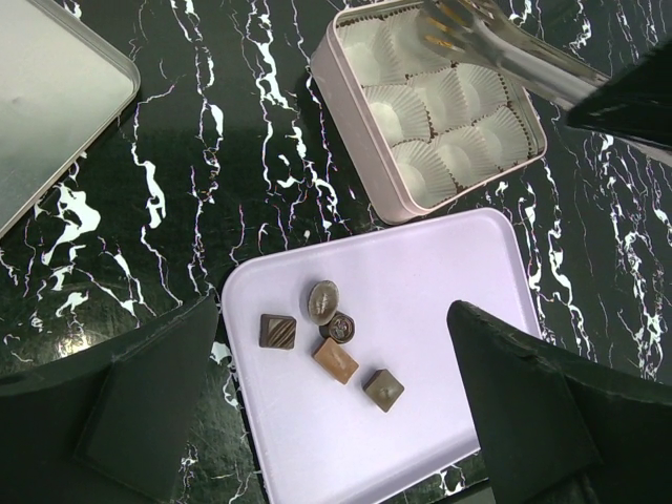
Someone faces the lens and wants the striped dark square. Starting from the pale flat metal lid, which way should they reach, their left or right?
left
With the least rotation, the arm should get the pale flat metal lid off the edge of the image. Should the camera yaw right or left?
right
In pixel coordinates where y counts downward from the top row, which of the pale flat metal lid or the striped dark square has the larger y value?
the striped dark square
